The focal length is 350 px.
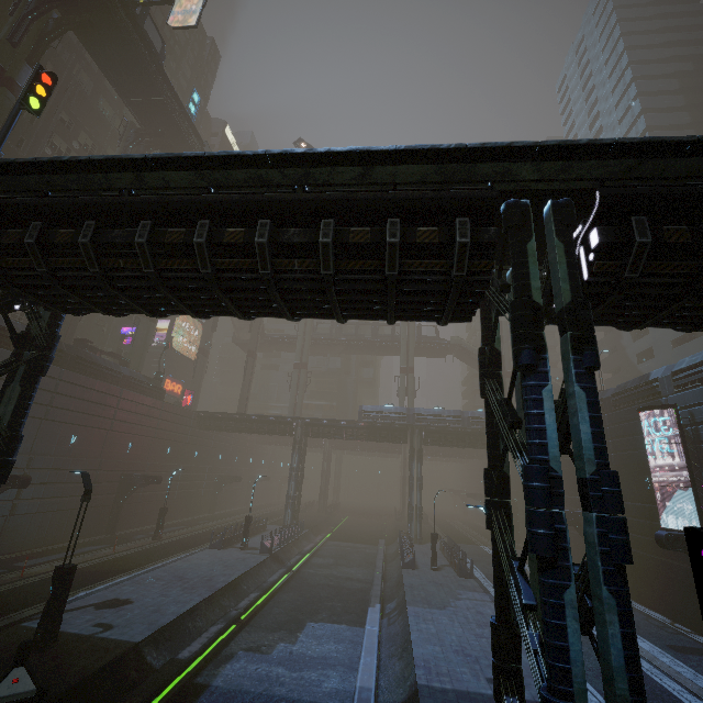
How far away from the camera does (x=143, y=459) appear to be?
3397 centimetres

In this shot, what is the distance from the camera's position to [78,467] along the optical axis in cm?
2670

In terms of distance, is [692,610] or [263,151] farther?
[692,610]

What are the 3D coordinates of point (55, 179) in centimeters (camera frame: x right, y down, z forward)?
(-667, -388, 793)

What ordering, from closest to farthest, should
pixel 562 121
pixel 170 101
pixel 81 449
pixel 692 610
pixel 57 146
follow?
pixel 692 610 < pixel 81 449 < pixel 170 101 < pixel 57 146 < pixel 562 121

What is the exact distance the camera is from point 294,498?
38906mm

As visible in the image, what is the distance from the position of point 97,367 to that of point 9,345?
264 inches

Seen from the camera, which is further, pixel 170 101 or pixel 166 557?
pixel 170 101

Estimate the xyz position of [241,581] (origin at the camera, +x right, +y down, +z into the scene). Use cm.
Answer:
(-671, 1399, 2138)

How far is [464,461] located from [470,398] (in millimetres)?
12936

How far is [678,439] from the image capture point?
19.4 metres

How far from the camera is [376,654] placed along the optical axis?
46.1 ft

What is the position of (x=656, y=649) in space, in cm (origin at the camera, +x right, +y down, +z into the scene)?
(1355, 1326, 1562)

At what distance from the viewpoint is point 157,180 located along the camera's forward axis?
305 inches

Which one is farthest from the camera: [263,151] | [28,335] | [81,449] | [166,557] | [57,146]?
[57,146]

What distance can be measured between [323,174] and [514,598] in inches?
346

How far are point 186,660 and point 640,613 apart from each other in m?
24.3

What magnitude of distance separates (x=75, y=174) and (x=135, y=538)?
31039mm

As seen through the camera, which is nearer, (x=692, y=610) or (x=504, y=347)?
(x=692, y=610)

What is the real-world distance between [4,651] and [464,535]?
4448 centimetres

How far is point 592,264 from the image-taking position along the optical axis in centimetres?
671

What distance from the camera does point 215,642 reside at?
15023 millimetres

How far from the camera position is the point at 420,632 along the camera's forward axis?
50.9ft
